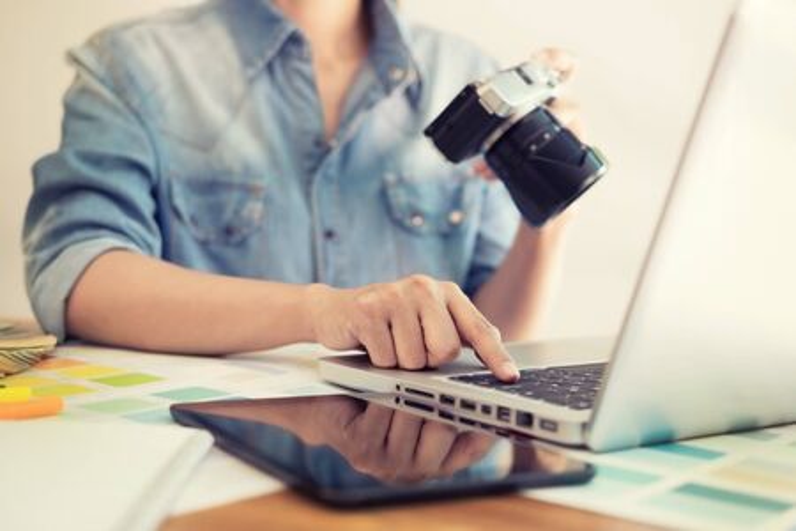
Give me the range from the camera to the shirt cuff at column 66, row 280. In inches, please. 50.4 in, roughly.
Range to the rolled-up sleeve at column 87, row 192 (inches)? About 53.7 in.
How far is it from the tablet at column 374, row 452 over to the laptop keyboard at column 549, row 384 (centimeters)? roughly 18.2 cm
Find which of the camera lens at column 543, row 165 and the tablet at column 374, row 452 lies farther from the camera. It's the camera lens.
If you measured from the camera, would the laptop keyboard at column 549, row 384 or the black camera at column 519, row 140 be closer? That would be the laptop keyboard.
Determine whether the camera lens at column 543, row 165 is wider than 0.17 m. No.
